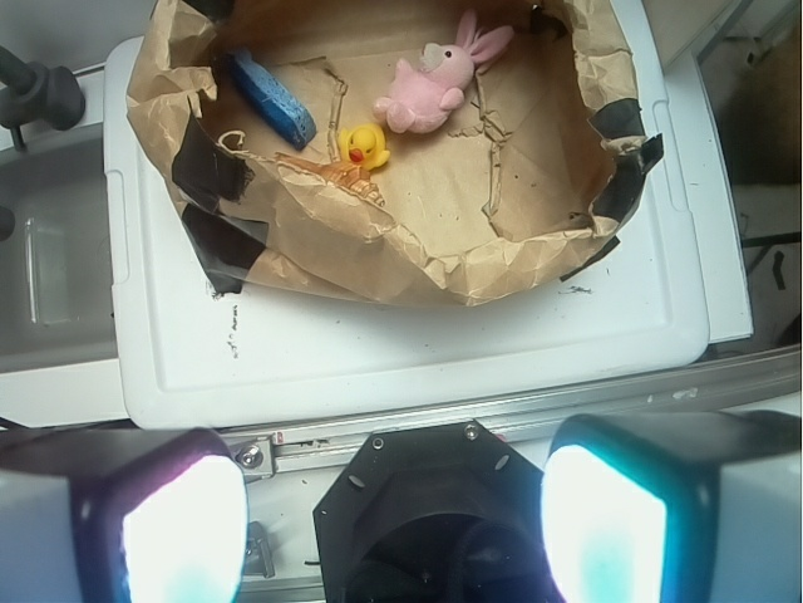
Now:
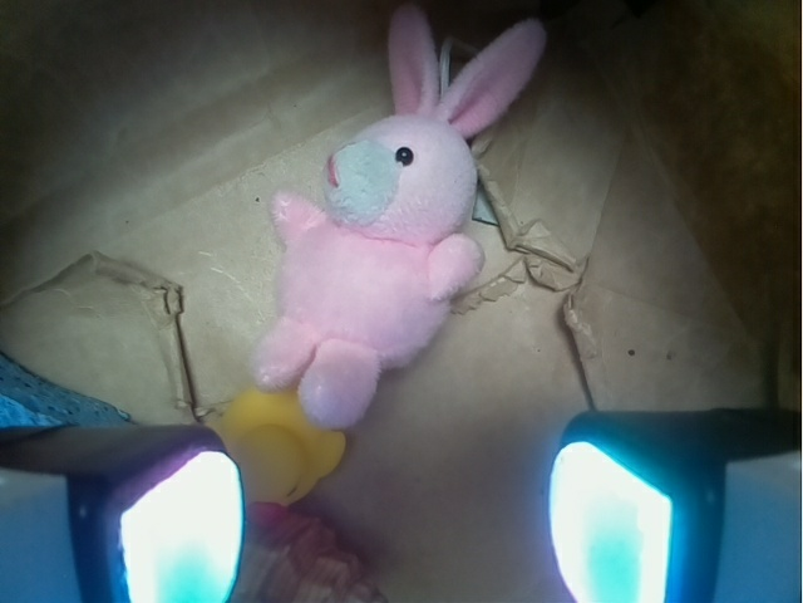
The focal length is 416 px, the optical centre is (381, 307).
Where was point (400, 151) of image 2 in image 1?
[447, 52]
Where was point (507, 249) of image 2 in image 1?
[479, 118]
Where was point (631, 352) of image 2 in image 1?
[516, 176]
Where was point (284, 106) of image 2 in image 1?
[413, 32]
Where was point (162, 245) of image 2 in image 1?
[346, 67]
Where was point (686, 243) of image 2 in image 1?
[558, 142]
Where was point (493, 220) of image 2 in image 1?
[478, 104]
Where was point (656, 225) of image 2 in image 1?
[546, 131]
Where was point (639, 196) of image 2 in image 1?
[543, 117]
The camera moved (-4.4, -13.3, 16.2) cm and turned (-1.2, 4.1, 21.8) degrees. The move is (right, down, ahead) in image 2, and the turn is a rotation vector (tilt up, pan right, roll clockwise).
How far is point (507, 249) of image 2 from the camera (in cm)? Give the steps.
In image 1: (479, 118)
Lens distortion: small
With the camera's turn undone = (479, 118) rotated by (1.2, -4.1, -21.8) degrees = (371, 92)
Shift in y = 92 - 249 = -157 px
Pixels from centre = 92 - 307 = -215 px
Depth = (focal length * move down - pixels from centre * move ahead) / shift = (416 * (-13.3) - (-215) * 16.2) / (-157) = (-5532.8 - (-3483)) / (-157) = -2049.8 / (-157) = 13.1 cm
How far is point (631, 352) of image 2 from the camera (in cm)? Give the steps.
In image 1: (516, 176)
Lens distortion: small
With the camera's turn undone = (516, 176) rotated by (1.2, -4.1, -21.8) degrees = (426, 134)
Shift in y = 134 - 352 = -218 px
Pixels from centre = 134 - 307 = -173 px
Depth = (focal length * move down - pixels from centre * move ahead) / shift = (416 * (-13.3) - (-173) * 16.2) / (-218) = (-5532.8 - (-2802.6)) / (-218) = -2730.2 / (-218) = 12.5 cm
